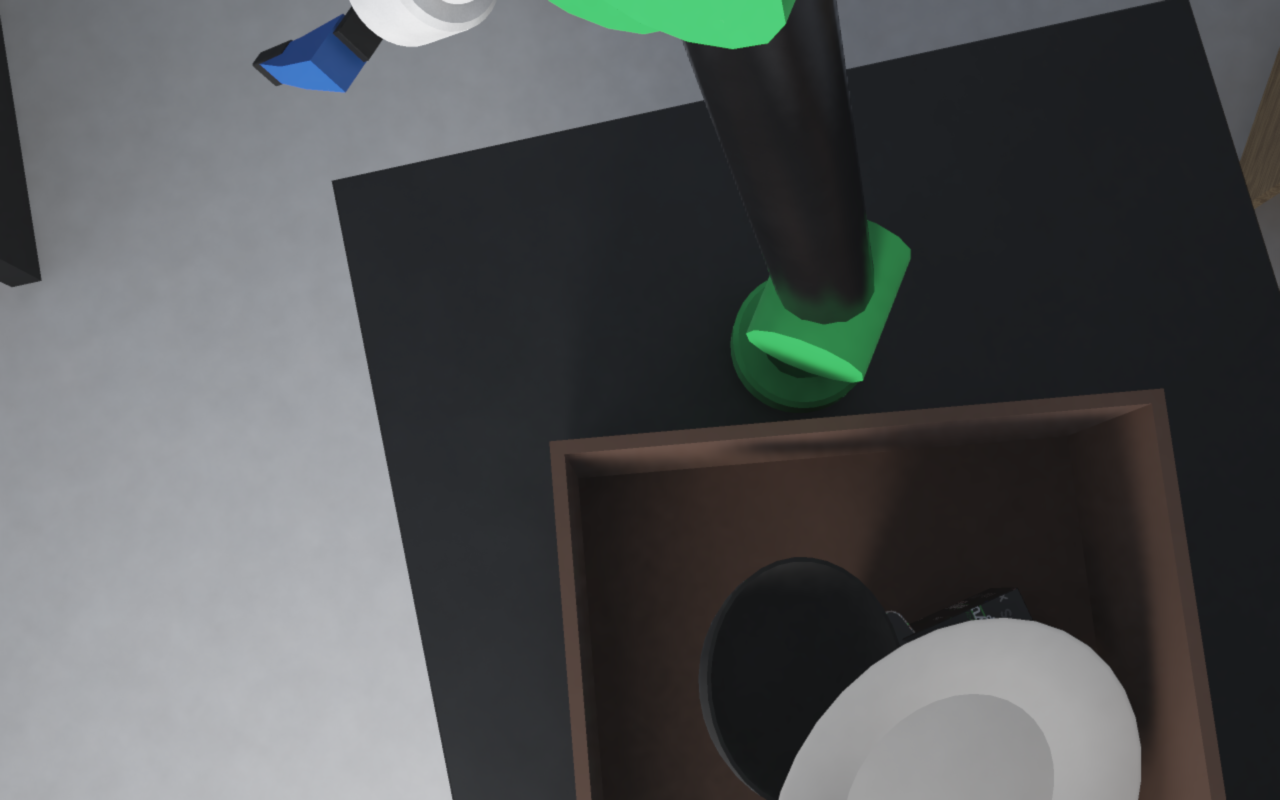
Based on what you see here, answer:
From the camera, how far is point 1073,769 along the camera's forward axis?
2.744 feet

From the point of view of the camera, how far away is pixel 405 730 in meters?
1.76

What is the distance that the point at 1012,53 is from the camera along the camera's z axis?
40.93 inches

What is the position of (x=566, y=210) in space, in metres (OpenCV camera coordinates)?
(-0.059, -0.152, 1.021)

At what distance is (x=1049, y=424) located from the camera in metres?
0.89

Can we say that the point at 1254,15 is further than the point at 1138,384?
Yes

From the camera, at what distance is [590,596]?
97.0 cm

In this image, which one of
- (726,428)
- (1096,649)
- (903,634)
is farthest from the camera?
(1096,649)

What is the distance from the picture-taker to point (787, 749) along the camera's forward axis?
2.779 ft

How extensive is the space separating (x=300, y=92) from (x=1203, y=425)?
4.586 ft

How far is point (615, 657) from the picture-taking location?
96.3 cm

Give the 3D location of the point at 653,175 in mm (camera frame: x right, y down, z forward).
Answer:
(11, -181, 1025)

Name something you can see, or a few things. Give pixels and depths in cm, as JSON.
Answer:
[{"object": "bowl", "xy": [785, 662], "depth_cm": 86.5}]

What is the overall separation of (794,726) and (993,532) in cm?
23.7

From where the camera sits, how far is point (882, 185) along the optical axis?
1.02m

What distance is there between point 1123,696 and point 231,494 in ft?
4.37

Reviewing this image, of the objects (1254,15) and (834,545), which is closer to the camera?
(834,545)

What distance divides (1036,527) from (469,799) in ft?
1.57
